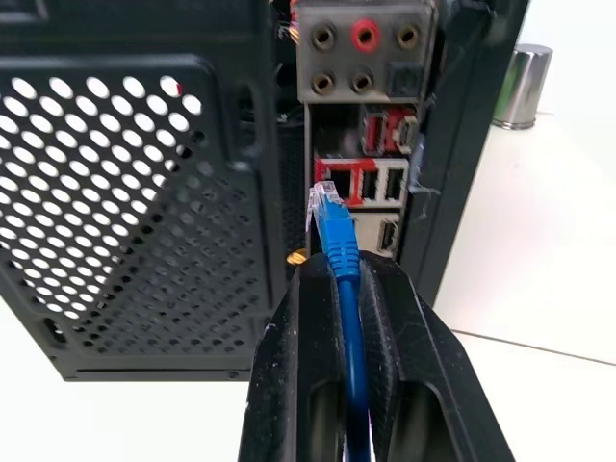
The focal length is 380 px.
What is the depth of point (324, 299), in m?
0.07
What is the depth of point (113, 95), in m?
0.11
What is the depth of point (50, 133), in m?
0.12
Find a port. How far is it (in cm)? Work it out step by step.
Pixel: (395, 173)
Edge pixels: (392, 199), (396, 168)
Span in the image = √((396 − 392)² + (199 − 168)²) = 31 px
Physical span ≈ 1.2 cm
Depth = focal length × physical span ÷ span in the image = 380 × 1.2 ÷ 31 = 14.7 cm
